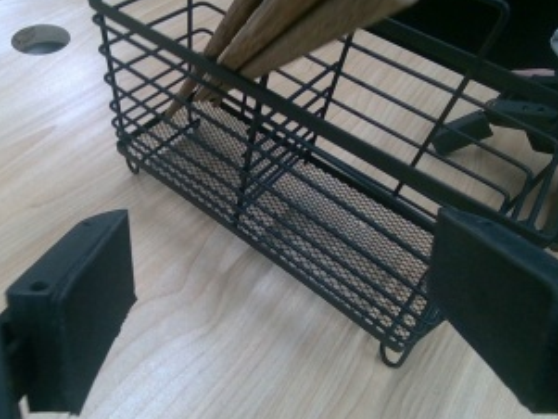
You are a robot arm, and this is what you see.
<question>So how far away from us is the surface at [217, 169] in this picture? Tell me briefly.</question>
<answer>28.5 cm from the camera.</answer>
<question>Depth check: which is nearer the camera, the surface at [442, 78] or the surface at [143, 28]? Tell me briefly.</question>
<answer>The surface at [143, 28] is the nearer one.</answer>
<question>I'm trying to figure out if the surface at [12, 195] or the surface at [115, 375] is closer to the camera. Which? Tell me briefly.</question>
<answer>the surface at [115, 375]</answer>
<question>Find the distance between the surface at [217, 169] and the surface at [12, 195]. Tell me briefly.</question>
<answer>~13.6 cm</answer>
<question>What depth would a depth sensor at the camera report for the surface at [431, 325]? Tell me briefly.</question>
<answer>Estimated at 19.6 cm.</answer>
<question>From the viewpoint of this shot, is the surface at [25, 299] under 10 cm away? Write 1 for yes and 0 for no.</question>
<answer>1</answer>
